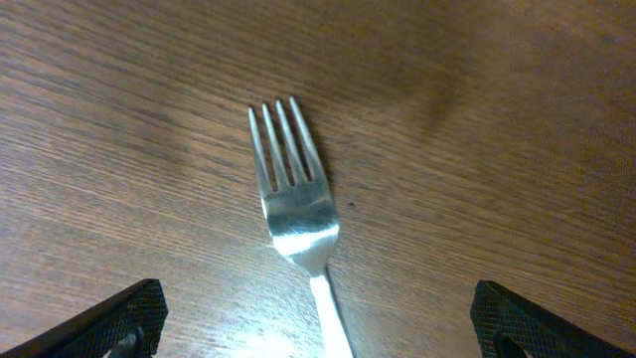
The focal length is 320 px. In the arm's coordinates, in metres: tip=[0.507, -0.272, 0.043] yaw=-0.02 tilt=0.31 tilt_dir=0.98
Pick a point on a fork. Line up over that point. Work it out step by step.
Fork: pixel (299, 207)
Where the gripper would land: (300, 253)
Error right in the image ≈ 0.000 m
Error up in the image ≈ 0.019 m
Image right, in the arm's axes = (cos(yaw), sin(yaw)) = (cos(-0.02), sin(-0.02)) = (1.000, -0.020)
Image up, in the arm's axes = (-sin(yaw), cos(yaw)) = (0.020, 1.000)
Move = error right × image right + error up × image up = 0.000 × (1.000, -0.020) + 0.019 × (0.020, 1.000) = (0.000, 0.019) m
Goal = tip + move = (0.507, -0.272) + (0.000, 0.019) = (0.507, -0.253) m
Length of the move = √(0.000² + 0.019²) = 0.019 m
Lined up already (within 0.02 m)? 0.019 < 0.02, so yes
